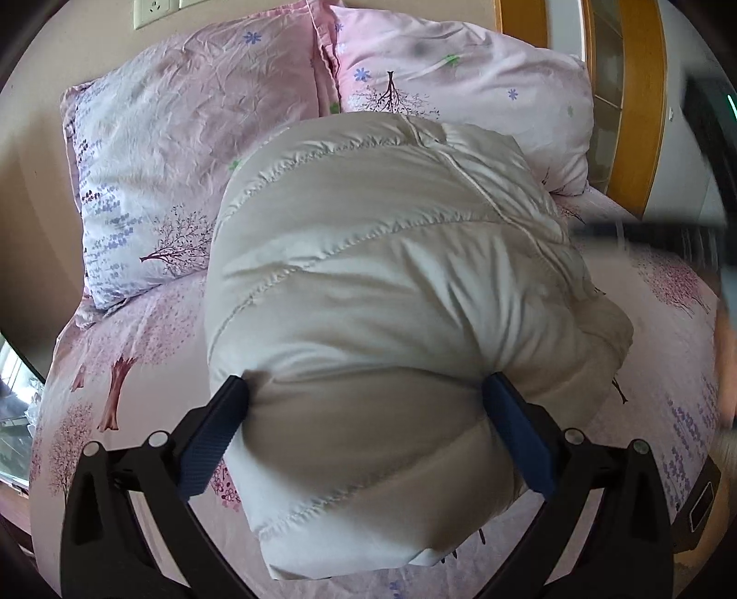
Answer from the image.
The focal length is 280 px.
How far is the pink bed sheet @ (129, 350) from point (380, 349)? Answer in a sentence. They're about 33.2 cm apart.
How far is the cream puffy jacket @ (392, 286) from me, looking through this camera? Answer in a sentence. The camera is 11.3 cm from the cream puffy jacket @ (392, 286).
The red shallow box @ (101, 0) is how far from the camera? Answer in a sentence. I can't see the red shallow box here.
